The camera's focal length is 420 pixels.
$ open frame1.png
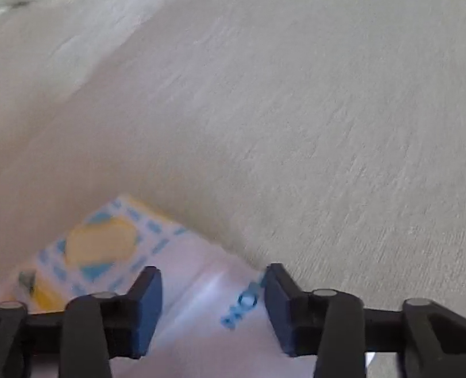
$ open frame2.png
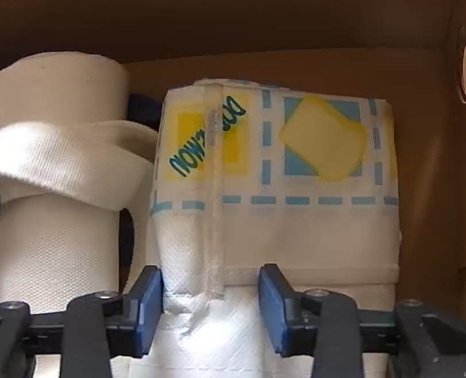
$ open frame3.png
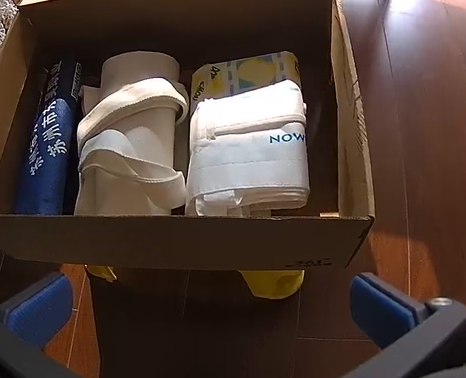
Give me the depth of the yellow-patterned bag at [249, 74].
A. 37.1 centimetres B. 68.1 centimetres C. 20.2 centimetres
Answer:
A. 37.1 centimetres
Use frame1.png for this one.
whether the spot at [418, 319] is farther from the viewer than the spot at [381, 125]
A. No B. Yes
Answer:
A. No
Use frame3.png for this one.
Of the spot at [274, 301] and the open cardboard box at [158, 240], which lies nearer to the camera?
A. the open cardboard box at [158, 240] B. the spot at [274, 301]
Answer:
A. the open cardboard box at [158, 240]
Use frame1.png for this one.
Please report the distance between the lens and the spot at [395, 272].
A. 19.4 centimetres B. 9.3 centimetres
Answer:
A. 19.4 centimetres
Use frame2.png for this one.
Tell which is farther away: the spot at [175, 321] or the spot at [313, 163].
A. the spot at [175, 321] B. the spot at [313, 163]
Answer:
B. the spot at [313, 163]
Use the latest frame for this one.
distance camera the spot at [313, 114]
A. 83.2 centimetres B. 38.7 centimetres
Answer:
B. 38.7 centimetres
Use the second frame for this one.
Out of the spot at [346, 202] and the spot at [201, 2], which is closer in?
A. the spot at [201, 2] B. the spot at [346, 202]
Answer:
B. the spot at [346, 202]
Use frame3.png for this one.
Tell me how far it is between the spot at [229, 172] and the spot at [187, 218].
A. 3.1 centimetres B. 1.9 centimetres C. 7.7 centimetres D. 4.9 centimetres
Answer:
C. 7.7 centimetres
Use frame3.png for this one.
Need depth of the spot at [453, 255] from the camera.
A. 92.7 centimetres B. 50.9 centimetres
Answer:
B. 50.9 centimetres
